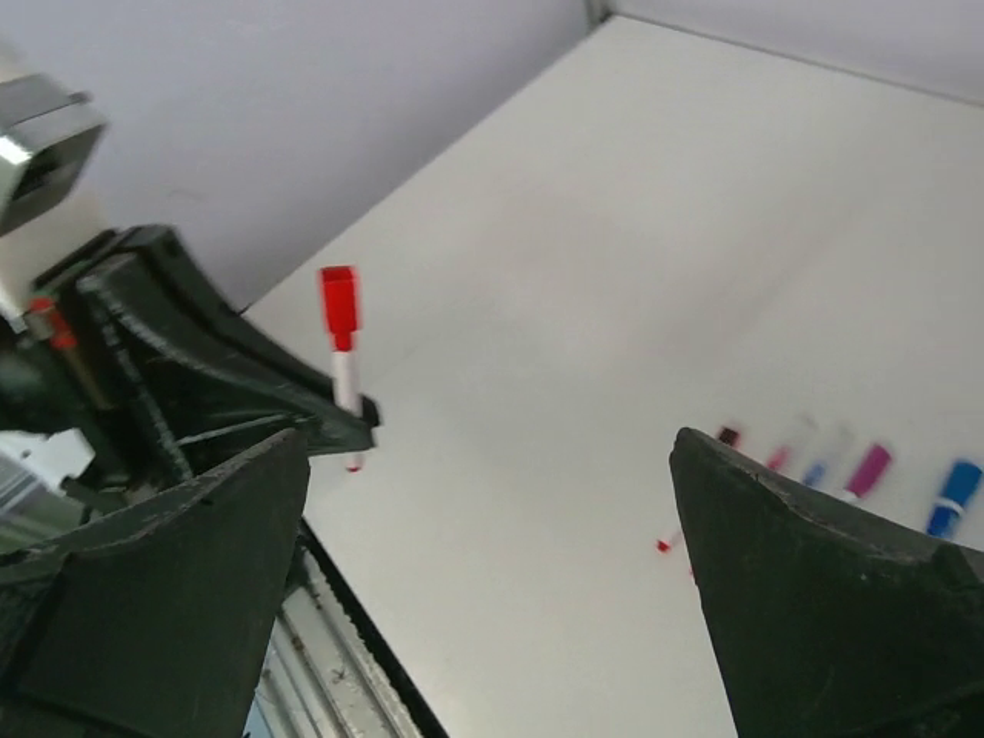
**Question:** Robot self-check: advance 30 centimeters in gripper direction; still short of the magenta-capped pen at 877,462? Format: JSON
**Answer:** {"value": false}

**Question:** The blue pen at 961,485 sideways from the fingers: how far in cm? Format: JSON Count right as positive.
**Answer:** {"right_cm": 29.8}

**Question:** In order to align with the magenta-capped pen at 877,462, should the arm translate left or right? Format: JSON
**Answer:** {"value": "right"}

